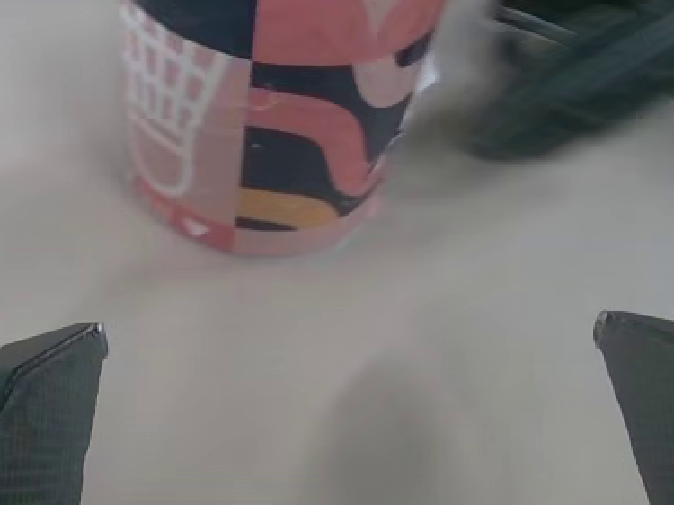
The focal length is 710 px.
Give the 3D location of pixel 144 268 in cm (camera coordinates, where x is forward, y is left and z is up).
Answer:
(17.7, 4.9, -0.4)

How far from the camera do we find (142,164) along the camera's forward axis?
0.183 metres

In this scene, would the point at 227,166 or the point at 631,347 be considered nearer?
the point at 631,347

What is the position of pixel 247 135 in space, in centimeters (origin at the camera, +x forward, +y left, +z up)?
(15.8, 2.0, 2.5)

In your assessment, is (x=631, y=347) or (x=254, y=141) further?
(x=254, y=141)

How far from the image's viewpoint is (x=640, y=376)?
93mm

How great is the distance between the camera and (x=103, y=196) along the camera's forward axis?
19.6 centimetres

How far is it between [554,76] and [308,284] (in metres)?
0.076

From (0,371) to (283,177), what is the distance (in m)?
0.102

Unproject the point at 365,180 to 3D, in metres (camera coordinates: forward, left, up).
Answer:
(0.181, -0.007, 0.018)

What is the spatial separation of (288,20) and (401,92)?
3.6 centimetres

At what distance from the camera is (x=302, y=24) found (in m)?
0.139

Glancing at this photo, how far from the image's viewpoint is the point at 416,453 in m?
0.149

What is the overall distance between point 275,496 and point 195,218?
76 millimetres

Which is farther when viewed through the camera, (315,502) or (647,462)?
(315,502)

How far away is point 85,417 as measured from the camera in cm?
9.2

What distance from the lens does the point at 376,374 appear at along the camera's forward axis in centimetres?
16.4

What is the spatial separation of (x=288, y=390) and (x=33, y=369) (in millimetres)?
87

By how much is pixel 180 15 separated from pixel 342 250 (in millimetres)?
78

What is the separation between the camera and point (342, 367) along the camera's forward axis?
0.164m

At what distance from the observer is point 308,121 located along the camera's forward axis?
15.6cm
